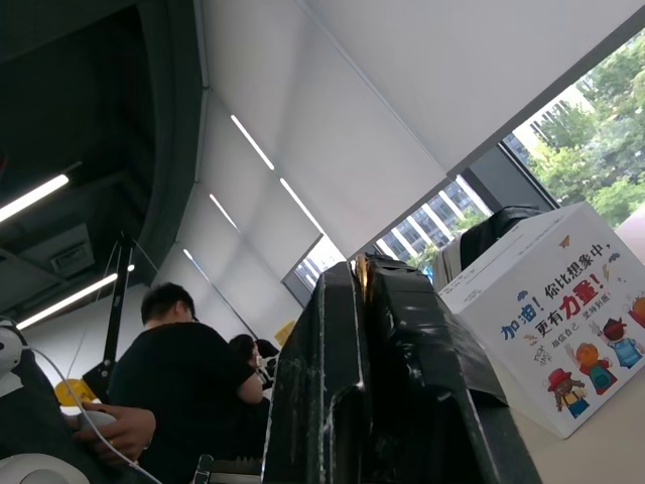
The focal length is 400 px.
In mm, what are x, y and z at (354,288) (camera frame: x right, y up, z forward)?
(7, -9, 77)

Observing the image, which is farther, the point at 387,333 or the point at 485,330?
the point at 485,330

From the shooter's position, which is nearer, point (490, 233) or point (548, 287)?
point (548, 287)

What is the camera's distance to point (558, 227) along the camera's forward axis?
39.1 cm

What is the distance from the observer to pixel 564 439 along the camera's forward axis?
331 mm

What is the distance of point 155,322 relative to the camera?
1.30 m

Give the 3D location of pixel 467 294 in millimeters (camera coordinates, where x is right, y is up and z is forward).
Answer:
(151, -53, 402)

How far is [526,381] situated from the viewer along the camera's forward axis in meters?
0.36

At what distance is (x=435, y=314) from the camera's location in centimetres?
6.8

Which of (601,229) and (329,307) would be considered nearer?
(329,307)

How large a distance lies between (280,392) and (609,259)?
43.1 centimetres

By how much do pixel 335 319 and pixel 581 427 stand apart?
366 millimetres

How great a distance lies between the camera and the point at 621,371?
357mm

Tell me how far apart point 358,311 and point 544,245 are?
38.2 cm

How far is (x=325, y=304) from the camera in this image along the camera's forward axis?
0.07m

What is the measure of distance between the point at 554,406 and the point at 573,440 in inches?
1.33

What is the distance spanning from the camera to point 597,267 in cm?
38.1
